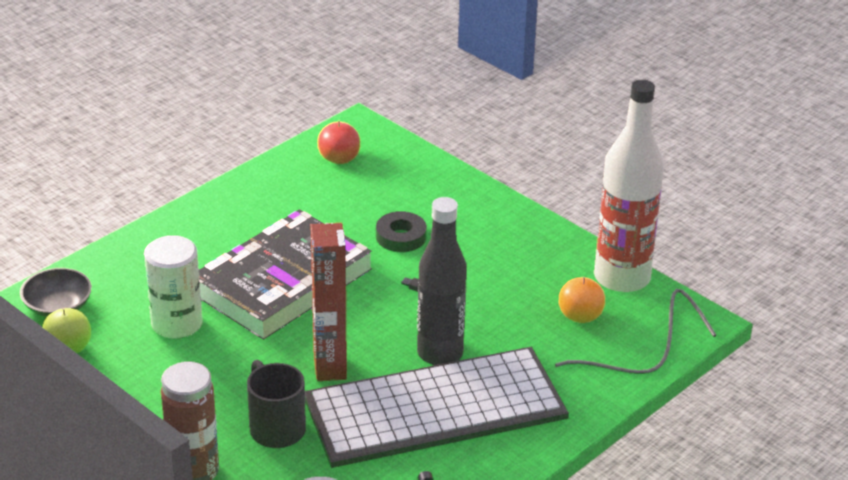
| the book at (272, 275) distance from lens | 2.35 m. |
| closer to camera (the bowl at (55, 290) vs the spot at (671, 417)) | The bowl at (55, 290). |
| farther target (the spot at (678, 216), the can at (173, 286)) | The spot at (678, 216). |
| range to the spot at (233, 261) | 2.38 m. |
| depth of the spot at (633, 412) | 2.20 m. |
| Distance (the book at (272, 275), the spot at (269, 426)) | 0.29 m. |
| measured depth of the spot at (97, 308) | 2.34 m. |
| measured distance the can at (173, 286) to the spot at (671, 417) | 1.21 m. |
